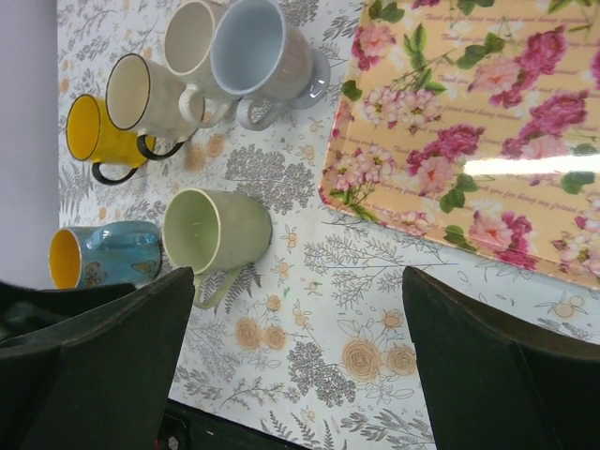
Which is farther out, the spot at x=268, y=304 or the spot at x=528, y=34?
Options: the spot at x=268, y=304 | the spot at x=528, y=34
the spot at x=268, y=304
Along the viewing direction, how far away is the spot at x=442, y=291?
Options: 51.1 cm | 11.3 cm | 18.7 cm | 30.9 cm
11.3 cm
Which of the spot at x=362, y=436 and the spot at x=207, y=397 is the camera farther from?
Options: the spot at x=207, y=397 | the spot at x=362, y=436
the spot at x=207, y=397
Using depth, how far is the spot at x=412, y=396 from the spot at x=528, y=34?
Options: 61.5 cm | 32.0 cm
32.0 cm
Give the depth of the spot at x=322, y=61 relative to the camera.
Options: 81.4 cm | 38.4 cm
38.4 cm
depth of the spot at x=412, y=396
Options: 33.8 cm | 17.6 cm
33.8 cm
Could you work out the distance between the spot at x=207, y=397 and the spot at x=442, y=291?
Options: 45.2 cm | 21.4 cm | 31.1 cm | 14.7 cm
45.2 cm
